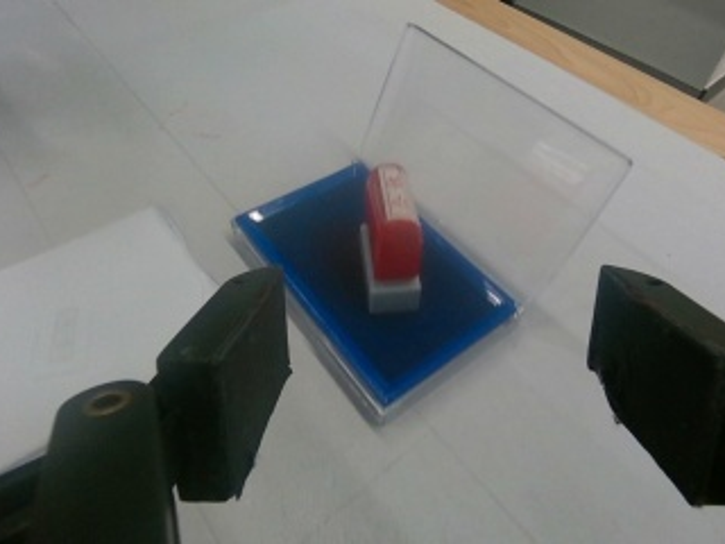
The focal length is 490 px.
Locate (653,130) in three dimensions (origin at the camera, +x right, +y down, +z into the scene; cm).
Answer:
(21.9, -10.6, 35.4)

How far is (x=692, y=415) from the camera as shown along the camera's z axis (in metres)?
0.069

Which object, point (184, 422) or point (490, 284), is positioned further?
point (490, 284)

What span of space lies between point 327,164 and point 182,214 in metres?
0.094

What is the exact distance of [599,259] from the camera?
273mm

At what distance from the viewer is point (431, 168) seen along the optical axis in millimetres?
280

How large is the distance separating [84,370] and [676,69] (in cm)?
181.0

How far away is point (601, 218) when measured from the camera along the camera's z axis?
294 millimetres

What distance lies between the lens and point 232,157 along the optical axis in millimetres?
326

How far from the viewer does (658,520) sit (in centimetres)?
18.9

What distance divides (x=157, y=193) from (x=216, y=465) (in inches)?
10.35

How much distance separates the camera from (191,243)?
279 mm

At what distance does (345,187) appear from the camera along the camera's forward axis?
0.286 m

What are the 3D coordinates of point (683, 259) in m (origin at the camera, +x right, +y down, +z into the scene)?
(0.187, -0.007, 0.274)

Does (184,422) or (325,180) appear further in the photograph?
(325,180)

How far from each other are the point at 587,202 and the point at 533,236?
38mm

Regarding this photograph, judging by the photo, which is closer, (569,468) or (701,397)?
(701,397)

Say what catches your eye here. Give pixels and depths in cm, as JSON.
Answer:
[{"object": "red stamp", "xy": [393, 232], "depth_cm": 19.9}]
